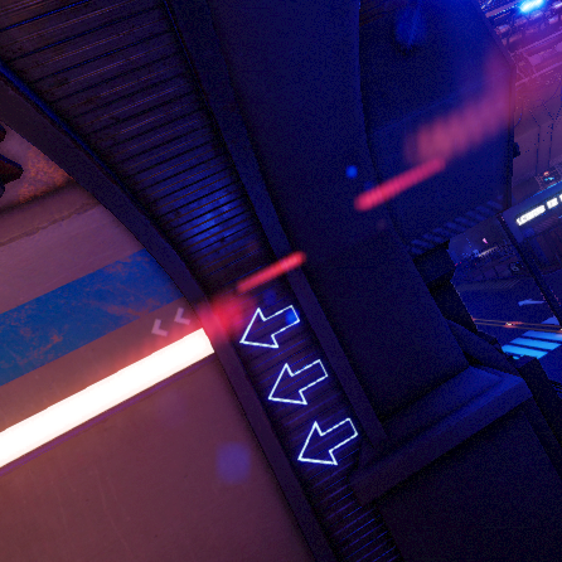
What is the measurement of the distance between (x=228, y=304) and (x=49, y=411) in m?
4.59

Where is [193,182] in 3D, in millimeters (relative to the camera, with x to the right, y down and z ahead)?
(-1544, -1828, 7345)

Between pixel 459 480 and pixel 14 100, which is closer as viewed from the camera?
pixel 14 100

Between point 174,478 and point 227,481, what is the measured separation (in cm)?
117

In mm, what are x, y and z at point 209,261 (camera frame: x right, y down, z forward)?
(-1499, -487, 9048)

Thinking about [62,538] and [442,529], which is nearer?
[442,529]

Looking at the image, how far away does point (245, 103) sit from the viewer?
22.5 feet

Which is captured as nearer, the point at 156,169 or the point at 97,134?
the point at 97,134

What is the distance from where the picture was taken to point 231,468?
392 inches

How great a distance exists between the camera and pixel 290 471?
9211 millimetres

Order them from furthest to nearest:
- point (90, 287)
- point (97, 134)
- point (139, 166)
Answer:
1. point (90, 287)
2. point (139, 166)
3. point (97, 134)

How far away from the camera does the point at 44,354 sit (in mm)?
9238

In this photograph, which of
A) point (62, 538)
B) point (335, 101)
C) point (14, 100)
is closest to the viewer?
point (14, 100)

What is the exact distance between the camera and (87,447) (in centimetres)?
982

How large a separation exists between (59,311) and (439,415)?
329 inches

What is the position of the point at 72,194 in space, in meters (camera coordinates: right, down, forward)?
(-3.45, -1.50, 7.08)

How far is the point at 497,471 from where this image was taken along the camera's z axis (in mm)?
9003

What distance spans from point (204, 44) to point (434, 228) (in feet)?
31.8

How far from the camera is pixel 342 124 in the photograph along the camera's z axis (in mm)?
8011

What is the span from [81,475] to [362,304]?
7.14m

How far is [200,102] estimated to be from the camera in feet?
19.3

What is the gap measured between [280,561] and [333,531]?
149 centimetres

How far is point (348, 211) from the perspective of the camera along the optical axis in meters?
9.35
